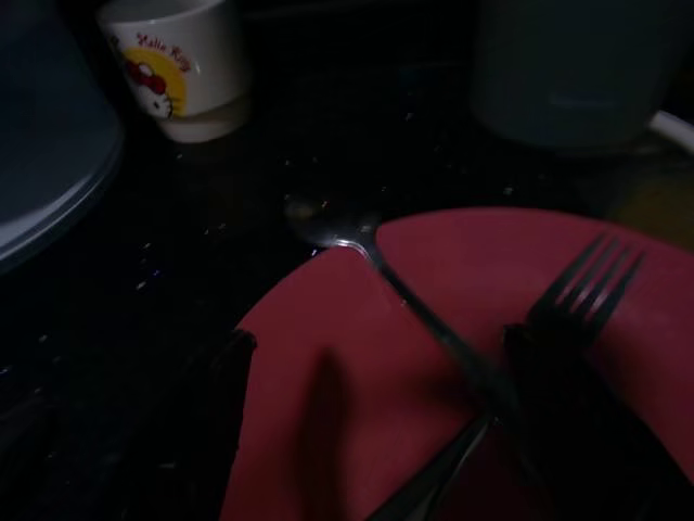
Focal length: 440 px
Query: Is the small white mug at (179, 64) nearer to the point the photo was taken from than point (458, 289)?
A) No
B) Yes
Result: A
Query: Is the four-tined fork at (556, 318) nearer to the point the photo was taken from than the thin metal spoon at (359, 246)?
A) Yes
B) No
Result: A
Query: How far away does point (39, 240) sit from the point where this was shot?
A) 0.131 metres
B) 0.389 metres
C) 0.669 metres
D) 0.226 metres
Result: D
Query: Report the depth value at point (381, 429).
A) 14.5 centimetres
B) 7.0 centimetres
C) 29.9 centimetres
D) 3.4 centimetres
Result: A
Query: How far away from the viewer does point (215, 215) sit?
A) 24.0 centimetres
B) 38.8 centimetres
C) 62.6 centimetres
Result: A
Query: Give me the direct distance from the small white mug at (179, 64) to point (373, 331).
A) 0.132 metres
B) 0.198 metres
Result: B
